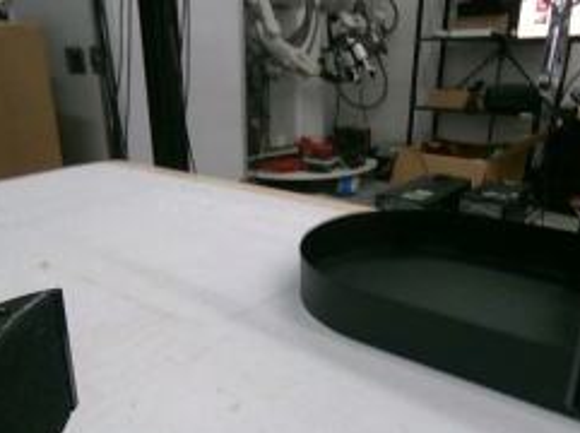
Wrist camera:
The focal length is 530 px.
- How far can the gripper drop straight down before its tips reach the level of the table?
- 0.087 meters.
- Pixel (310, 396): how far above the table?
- 0.000 meters.
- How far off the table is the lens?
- 0.140 meters.
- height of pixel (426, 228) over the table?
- 0.019 meters.
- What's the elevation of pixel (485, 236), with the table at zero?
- 0.019 meters.
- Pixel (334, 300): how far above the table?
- 0.018 meters.
